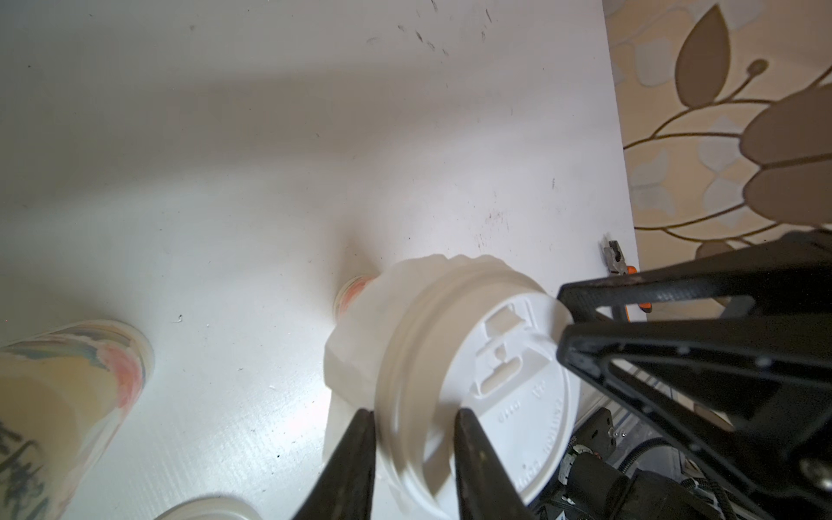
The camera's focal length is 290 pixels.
> How far would my fingertips travel in a straight line to get to the lid seen at (469, 354), in inches?
Estimated at 1.1 in.
